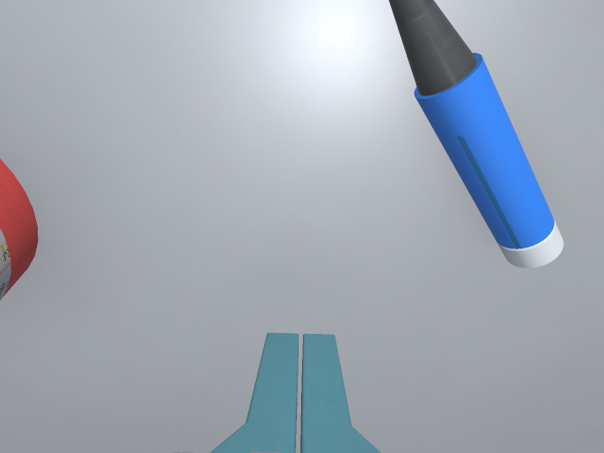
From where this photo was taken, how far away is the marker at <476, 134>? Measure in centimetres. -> 9.5
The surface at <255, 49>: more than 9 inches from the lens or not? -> No.
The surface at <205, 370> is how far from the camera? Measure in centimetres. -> 16.1
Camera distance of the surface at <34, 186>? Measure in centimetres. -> 11.5
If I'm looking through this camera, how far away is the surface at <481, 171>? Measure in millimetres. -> 102
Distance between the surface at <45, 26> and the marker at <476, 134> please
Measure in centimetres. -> 10.6
